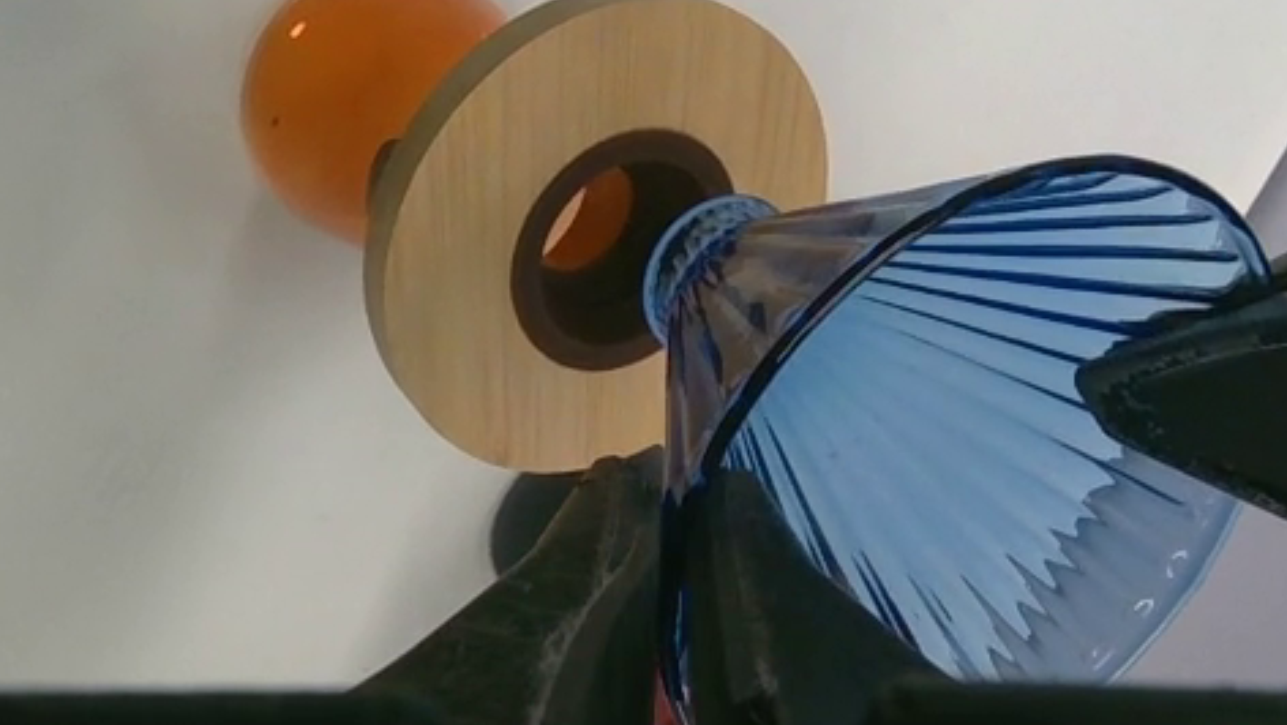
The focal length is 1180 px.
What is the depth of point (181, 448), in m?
0.389
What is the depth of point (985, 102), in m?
0.550
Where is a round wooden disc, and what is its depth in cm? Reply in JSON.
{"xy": [633, 83], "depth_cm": 25.3}
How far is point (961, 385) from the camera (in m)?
0.184
